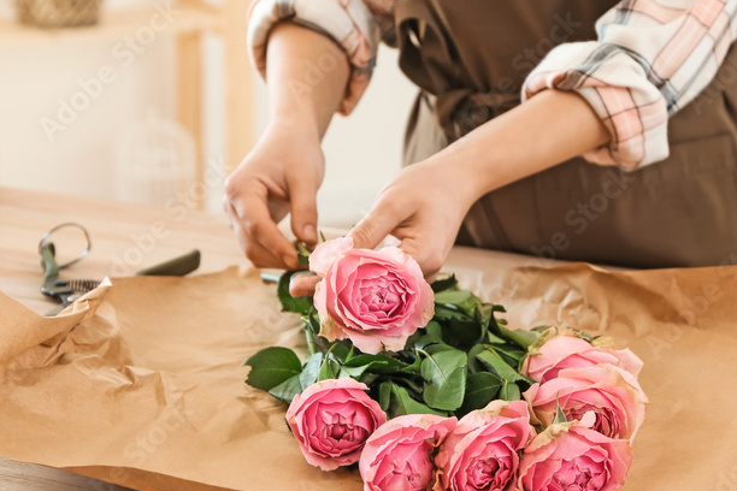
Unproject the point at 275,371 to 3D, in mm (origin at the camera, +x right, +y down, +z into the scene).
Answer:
(-69, 93, 781)

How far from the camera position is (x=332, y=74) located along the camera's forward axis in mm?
1170

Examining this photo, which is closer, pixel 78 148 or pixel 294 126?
pixel 294 126

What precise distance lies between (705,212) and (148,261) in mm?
605

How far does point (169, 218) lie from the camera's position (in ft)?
4.05

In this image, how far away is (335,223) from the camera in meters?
3.45

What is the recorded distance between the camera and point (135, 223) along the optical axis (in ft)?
4.00

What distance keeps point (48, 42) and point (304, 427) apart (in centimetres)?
216

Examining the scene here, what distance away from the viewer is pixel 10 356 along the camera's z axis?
0.76 metres

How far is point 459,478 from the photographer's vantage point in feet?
2.04

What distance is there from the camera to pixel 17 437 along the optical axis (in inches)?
28.2

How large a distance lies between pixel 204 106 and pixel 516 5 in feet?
7.42

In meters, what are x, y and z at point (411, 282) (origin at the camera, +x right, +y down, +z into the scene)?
(0.03, 0.02, 0.70)

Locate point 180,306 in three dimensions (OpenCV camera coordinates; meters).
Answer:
(-0.17, 0.05, 0.96)

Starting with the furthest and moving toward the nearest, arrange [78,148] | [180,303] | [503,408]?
[78,148] → [180,303] → [503,408]

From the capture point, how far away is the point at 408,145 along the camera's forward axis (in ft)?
4.53

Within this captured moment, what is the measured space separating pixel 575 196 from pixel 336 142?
7.79 ft

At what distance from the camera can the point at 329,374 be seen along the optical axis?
0.72 meters

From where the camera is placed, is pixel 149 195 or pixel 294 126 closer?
pixel 294 126

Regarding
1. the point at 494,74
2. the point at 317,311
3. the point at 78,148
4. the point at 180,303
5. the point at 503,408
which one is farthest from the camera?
the point at 78,148

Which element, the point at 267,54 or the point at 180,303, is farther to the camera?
the point at 267,54

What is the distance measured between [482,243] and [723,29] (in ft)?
1.24

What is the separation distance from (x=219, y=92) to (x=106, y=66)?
392 mm
